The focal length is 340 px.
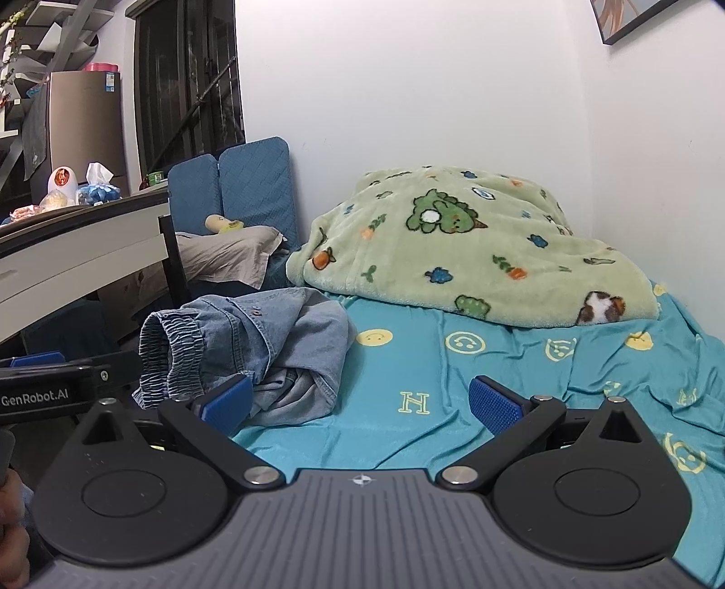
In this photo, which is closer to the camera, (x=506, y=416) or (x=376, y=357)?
(x=506, y=416)

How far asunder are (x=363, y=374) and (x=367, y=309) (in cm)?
24.0

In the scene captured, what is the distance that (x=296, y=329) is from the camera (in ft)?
1.538

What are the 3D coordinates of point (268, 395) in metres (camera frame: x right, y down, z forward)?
(-0.122, 0.126, 0.402)

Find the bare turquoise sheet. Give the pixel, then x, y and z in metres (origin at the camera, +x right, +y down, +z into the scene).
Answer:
(453, 408), at (0.112, 0.142, 0.397)

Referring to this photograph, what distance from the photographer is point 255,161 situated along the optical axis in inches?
50.45

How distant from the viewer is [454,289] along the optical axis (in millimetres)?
665

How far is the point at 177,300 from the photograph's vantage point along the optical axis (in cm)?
86.4

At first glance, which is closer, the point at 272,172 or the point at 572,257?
the point at 572,257

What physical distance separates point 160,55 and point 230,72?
0.660 metres

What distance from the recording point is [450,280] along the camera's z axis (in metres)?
0.679

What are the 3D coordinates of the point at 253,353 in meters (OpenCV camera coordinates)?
(-0.146, 0.076, 0.422)

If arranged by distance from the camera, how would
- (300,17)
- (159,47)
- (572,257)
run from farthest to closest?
(159,47)
(300,17)
(572,257)

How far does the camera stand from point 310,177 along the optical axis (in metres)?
1.337

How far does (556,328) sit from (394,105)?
1.028 meters

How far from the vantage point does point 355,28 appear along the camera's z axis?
1.054 meters

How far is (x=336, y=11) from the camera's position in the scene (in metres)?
1.033

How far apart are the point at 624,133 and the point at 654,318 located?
0.660 m
